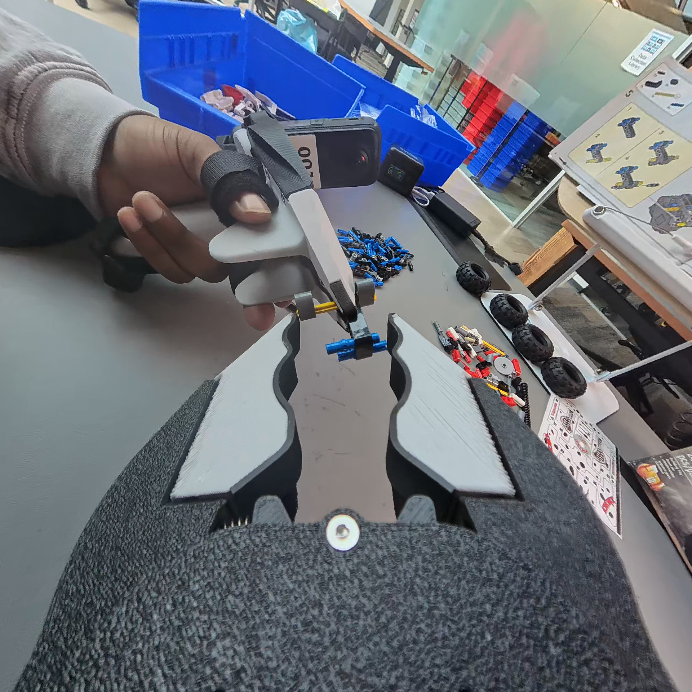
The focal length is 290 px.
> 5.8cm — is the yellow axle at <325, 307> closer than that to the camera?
No
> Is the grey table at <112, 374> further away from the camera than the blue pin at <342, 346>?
Yes
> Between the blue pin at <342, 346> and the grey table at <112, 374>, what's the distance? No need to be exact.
The distance is about 15cm.
